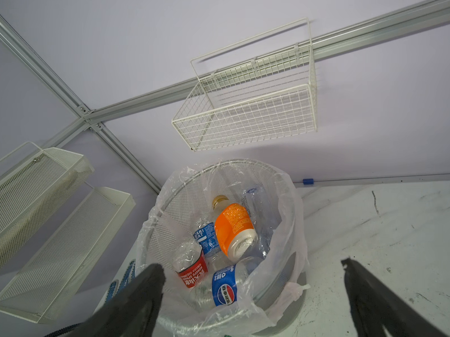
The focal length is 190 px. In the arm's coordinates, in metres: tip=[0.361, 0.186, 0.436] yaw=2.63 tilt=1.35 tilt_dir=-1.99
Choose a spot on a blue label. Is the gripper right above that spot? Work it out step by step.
Blue label: pixel (223, 284)
Going straight down, the gripper lands: below the picture
Error right in the picture ≈ -0.115 m
Error up in the picture ≈ 0.068 m
Picture right, in the arm's axes = (cos(yaw), sin(yaw)) = (cos(2.63), sin(2.63)) = (-0.872, 0.490)
Picture up, in the arm's axes = (-sin(yaw), cos(yaw)) = (-0.490, -0.872)
Move = error right × picture right + error up × picture up = -0.115 × (-0.872, 0.490) + 0.068 × (-0.490, -0.872) = (0.067, -0.116) m
New position = tip + move = (0.361, 0.186) + (0.067, -0.116) = (0.428, 0.070) m
Length of the move = √(0.067² + (-0.116)²) = 0.134 m
Lined up (within 0.02 m)? 0.134 ≥ 0.02, so no
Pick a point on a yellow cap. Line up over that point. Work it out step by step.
Yellow cap: pixel (219, 198)
Going straight down, the gripper lands: below the picture
Error right in the picture ≈ -0.143 m
Error up in the picture ≈ 0.234 m
Picture right, in the arm's axes = (cos(yaw), sin(yaw)) = (cos(2.63), sin(2.63)) = (-0.872, 0.490)
Picture up, in the arm's axes = (-sin(yaw), cos(yaw)) = (-0.490, -0.872)
Move = error right × picture right + error up × picture up = -0.143 × (-0.872, 0.490) + 0.234 × (-0.490, -0.872) = (0.010, -0.274) m
New position = tip + move = (0.361, 0.186) + (0.010, -0.274) = (0.371, -0.088) m
Length of the move = √(0.010² + (-0.274)²) = 0.274 m
Lined up before the move (within 0.02 m)? 0.274 ≥ 0.02, so no
